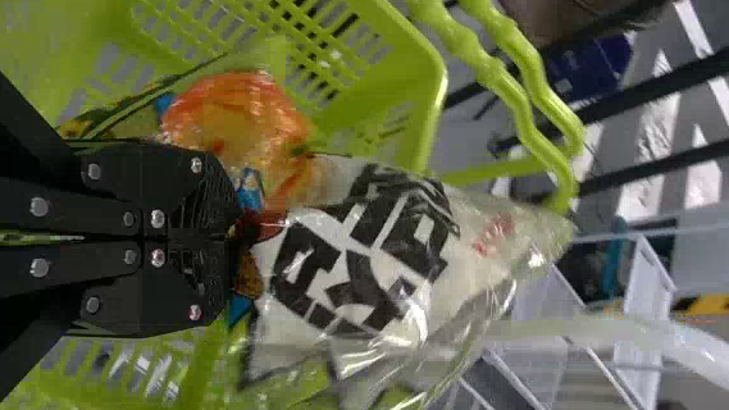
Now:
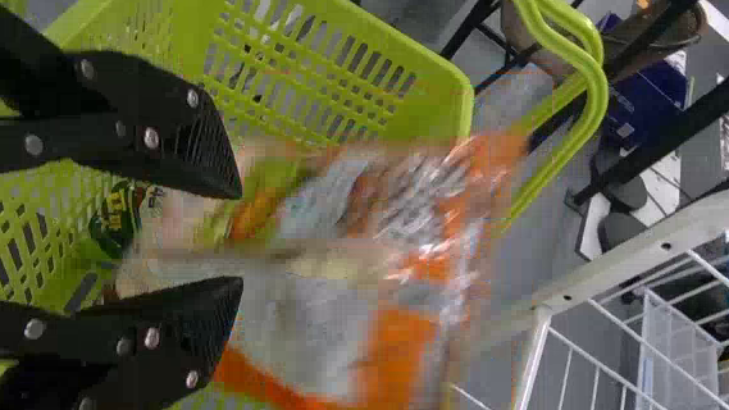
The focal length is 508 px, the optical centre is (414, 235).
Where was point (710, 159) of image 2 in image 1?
[629, 133]
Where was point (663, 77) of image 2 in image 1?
[612, 45]
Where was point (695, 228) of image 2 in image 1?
[596, 340]
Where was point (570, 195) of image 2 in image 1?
[495, 141]
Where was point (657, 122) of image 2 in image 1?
[594, 88]
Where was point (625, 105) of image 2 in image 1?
[571, 61]
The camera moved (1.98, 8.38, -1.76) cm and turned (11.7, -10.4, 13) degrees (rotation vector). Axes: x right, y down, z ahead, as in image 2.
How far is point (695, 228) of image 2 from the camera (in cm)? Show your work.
In image 1: (596, 340)
Lens distortion: small
Corrected for the turn = (596, 340) rotated by (-11.7, 10.4, -13) degrees = (759, 406)
Shift in y = 406 - 228 = 178 px
Pixels from centre = 406 - 235 = 171 px
Depth = (focal length * move down - pixels from centre * move ahead) / shift = (508 * 8.38 - 171 * (-1.76)) / 178 = (4257.04 - (-300.96)) / 178 = 4558 / 178 = 25.6 cm
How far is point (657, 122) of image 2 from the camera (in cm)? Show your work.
In image 1: (594, 88)
Lens distortion: small
Corrected for the turn = (594, 88) rotated by (-11.7, 10.4, -13) degrees = (665, 140)
Shift in y = 140 - 122 = 18 px
Pixels from centre = 140 - 235 = -95 px
Depth = (focal length * move down - pixels from centre * move ahead) / shift = (508 * 8.38 - (-95) * (-1.76)) / 18 = (4257.04 - 167.2) / 18 = 4089.84 / 18 = 227.2 cm
